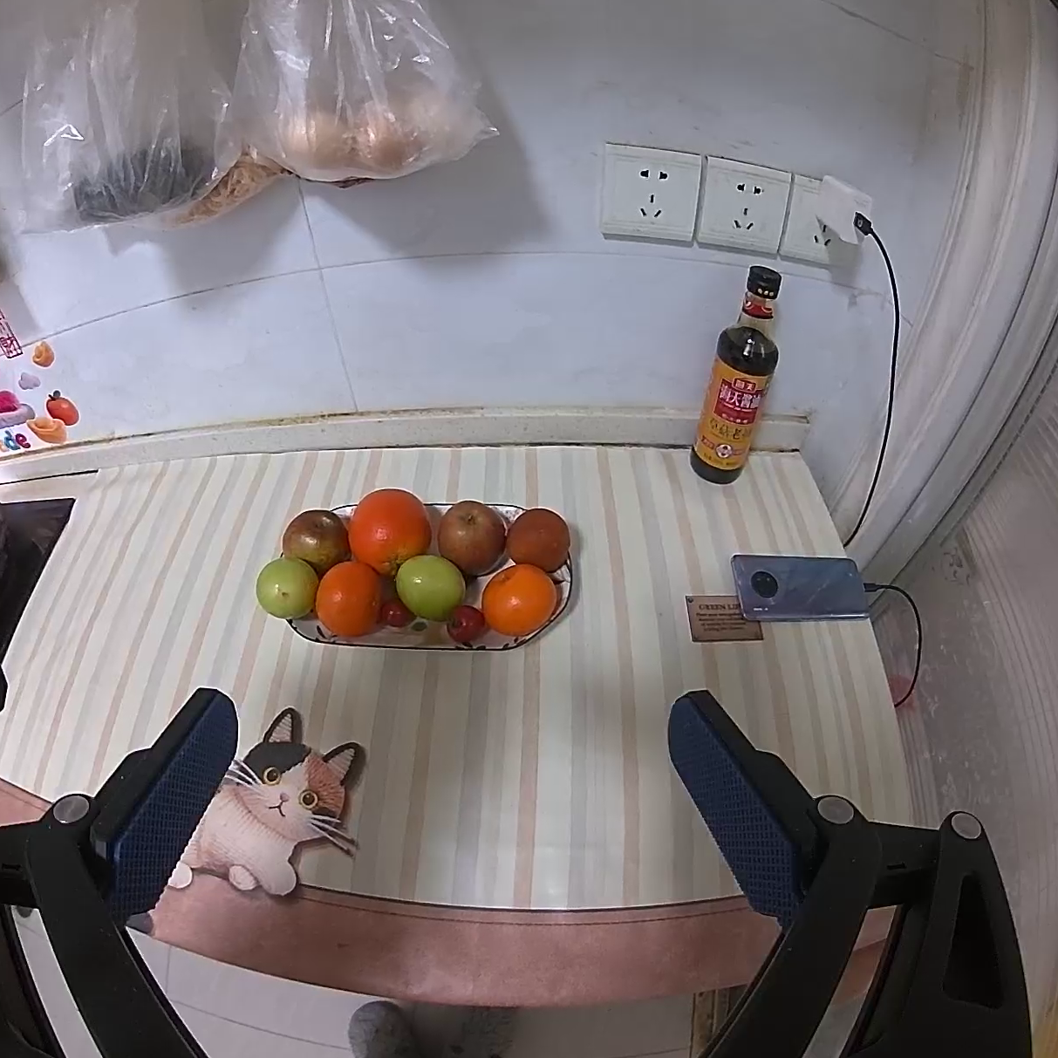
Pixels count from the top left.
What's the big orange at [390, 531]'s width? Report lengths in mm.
76 mm
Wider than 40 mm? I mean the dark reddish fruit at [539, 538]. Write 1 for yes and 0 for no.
1
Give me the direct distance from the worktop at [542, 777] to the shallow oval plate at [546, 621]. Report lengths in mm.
126 mm
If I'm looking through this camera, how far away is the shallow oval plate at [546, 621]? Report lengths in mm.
430 mm
